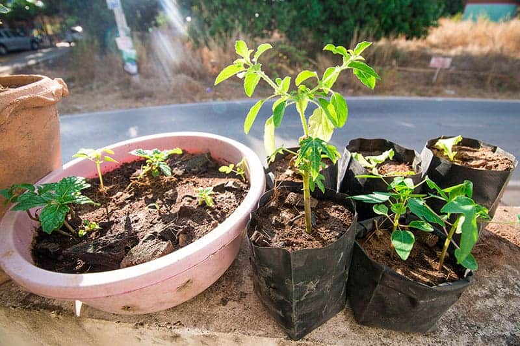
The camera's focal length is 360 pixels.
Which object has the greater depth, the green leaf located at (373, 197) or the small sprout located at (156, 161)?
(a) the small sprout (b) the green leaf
(a)
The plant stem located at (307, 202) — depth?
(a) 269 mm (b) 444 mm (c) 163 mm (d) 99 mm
(b)
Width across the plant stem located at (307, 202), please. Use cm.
0.8 cm
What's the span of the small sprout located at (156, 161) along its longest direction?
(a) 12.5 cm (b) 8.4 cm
(b)
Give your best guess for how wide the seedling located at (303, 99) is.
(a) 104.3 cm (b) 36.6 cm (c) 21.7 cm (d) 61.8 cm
(c)
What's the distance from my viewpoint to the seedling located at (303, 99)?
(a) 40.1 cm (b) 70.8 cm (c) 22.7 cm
(a)
